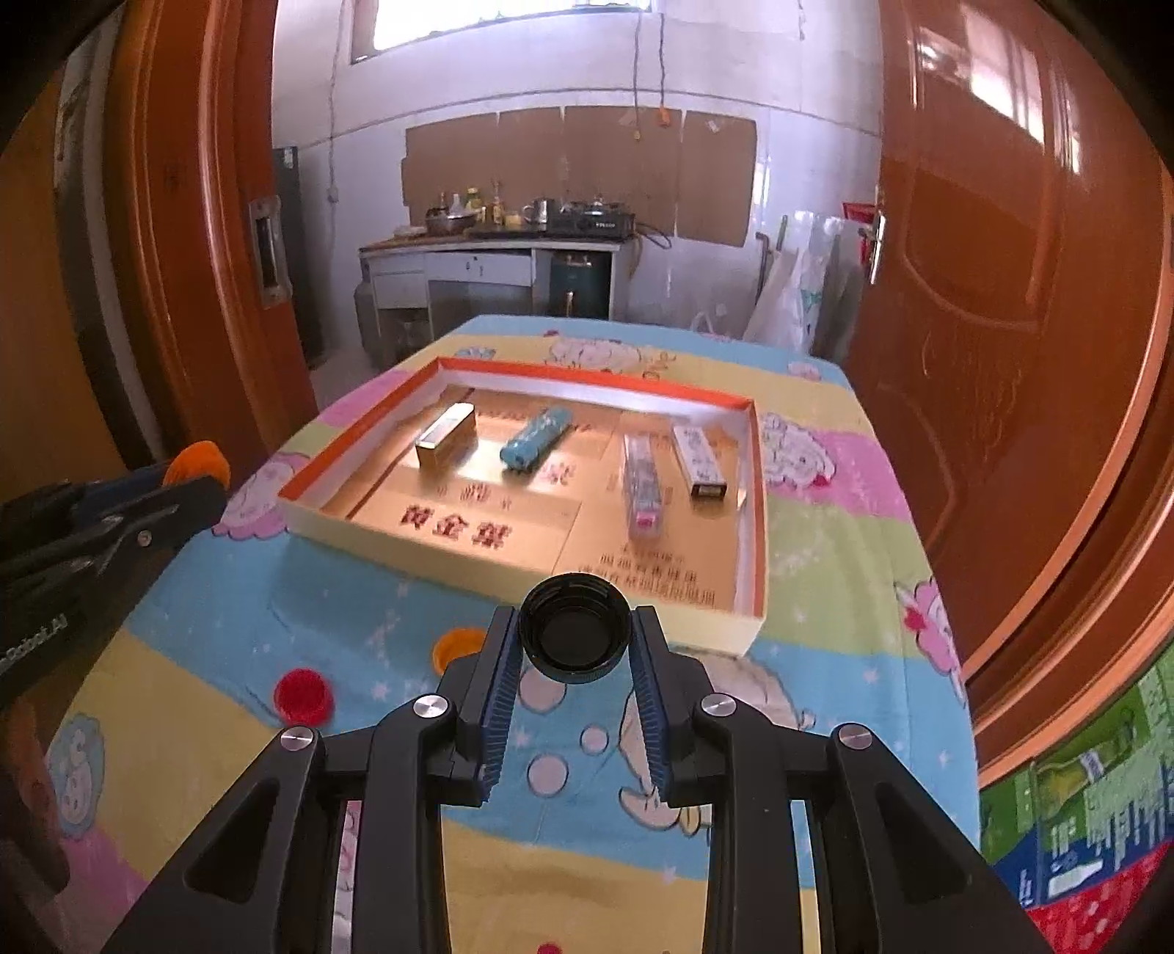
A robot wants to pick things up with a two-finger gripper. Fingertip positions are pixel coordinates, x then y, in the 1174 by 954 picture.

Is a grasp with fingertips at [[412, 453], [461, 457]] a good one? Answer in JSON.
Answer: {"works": true}

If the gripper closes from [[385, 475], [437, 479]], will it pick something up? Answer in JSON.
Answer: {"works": false, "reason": "misses"}

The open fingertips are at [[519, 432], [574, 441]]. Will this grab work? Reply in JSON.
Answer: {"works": true}

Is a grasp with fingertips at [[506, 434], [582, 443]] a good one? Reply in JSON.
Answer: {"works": true}

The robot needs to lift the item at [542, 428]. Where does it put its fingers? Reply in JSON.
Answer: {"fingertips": [[512, 429], [576, 449]]}

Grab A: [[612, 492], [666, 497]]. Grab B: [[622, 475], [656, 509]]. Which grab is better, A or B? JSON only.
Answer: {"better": "A", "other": "too_narrow"}

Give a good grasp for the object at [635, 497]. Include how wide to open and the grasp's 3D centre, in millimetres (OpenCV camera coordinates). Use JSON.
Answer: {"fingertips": [[608, 490], [668, 492]], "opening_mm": 40, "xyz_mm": [40, -7, 301]}

